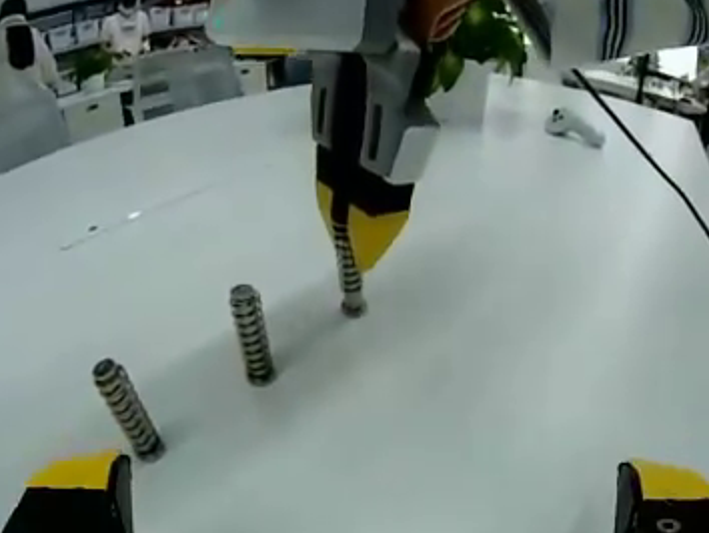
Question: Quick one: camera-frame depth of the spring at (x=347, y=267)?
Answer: 25.9 centimeters

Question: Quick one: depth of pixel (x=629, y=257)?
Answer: 33.1 centimeters

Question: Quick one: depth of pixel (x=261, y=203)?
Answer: 44.1 centimeters

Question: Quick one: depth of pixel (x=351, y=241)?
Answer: 23.2 centimeters

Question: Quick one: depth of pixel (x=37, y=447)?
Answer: 17.2 centimeters

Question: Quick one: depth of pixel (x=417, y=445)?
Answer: 18.6 centimeters

